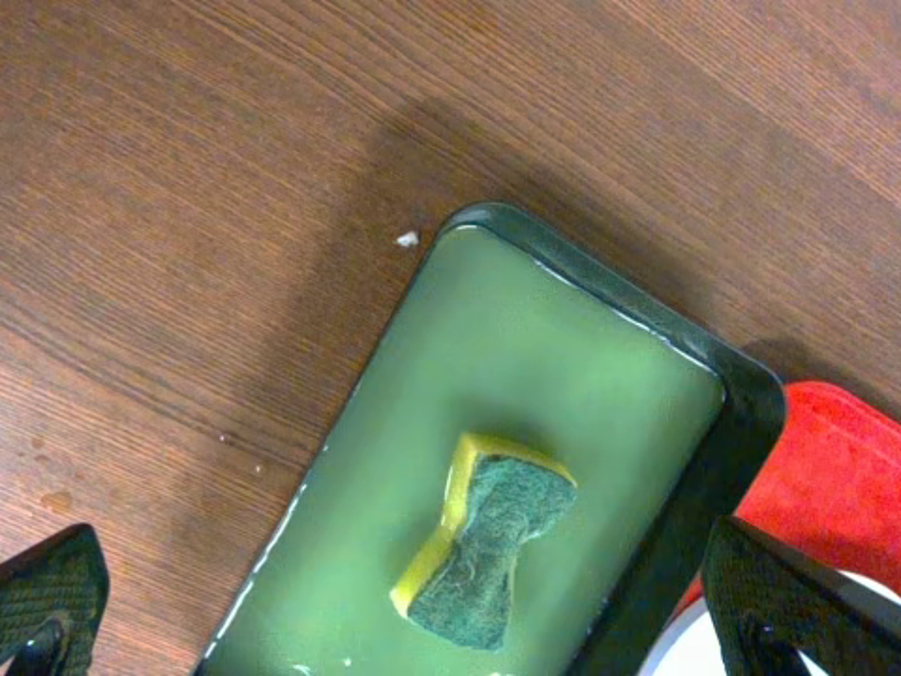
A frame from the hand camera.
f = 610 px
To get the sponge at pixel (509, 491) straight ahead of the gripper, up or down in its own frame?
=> down
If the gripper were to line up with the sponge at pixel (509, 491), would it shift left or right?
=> right
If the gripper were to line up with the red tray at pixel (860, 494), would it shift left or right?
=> right
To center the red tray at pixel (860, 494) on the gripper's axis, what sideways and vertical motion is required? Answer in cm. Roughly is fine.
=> 25 to the right; 16 down
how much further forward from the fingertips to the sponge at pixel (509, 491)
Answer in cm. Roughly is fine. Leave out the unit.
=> 15
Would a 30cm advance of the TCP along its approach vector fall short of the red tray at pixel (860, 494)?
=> No
